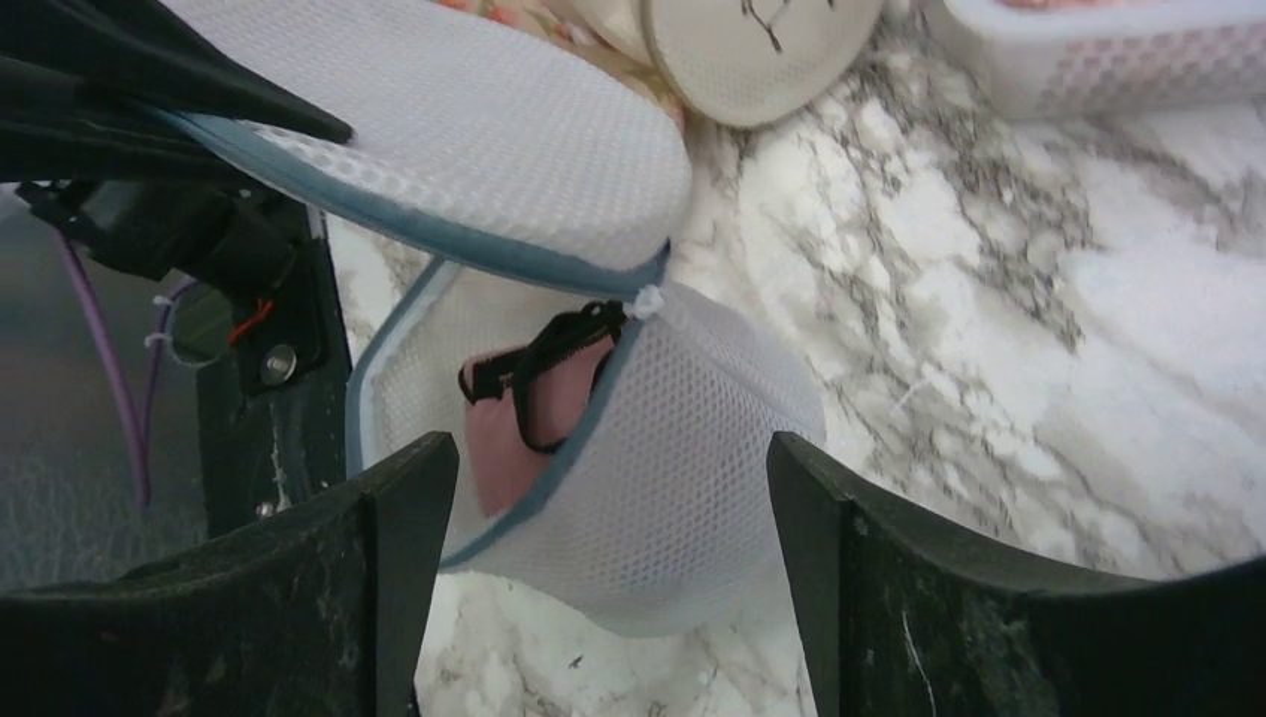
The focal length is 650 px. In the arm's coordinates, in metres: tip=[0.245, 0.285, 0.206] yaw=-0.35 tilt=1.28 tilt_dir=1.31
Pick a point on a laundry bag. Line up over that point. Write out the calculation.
Laundry bag: pixel (512, 165)
Going straight down, the gripper lands at: (672, 491)
Gap right in the picture ≈ -0.013 m
Gap up in the picture ≈ 0.060 m
Picture right, in the arm's axes = (cos(yaw), sin(yaw)) = (cos(-0.35), sin(-0.35)) = (0.939, -0.343)
Picture up, in the arm's axes = (-sin(yaw), cos(yaw)) = (0.343, 0.939)
Move = gap right · picture right + gap up · picture up = -0.013 · (0.939, -0.343) + 0.060 · (0.343, 0.939) = (0.008, 0.061) m
Target = tip + move = (0.245, 0.285) + (0.008, 0.061) = (0.253, 0.346) m
Length of the move = √(0.008² + 0.061²) = 0.062 m
Lined up before moving (within 0.02 m)? 0.062 ≥ 0.02, so no
